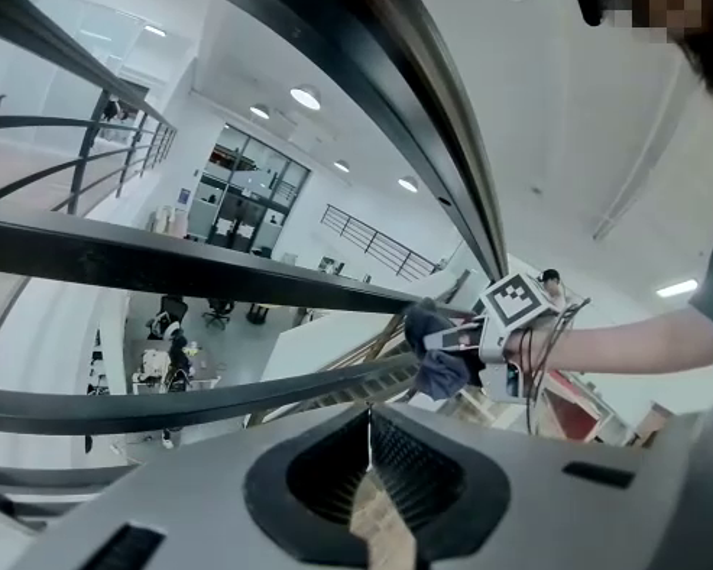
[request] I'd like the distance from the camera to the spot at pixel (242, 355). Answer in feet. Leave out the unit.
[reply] 14.5
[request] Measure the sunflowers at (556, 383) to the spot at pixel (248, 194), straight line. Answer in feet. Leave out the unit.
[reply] Not in this picture
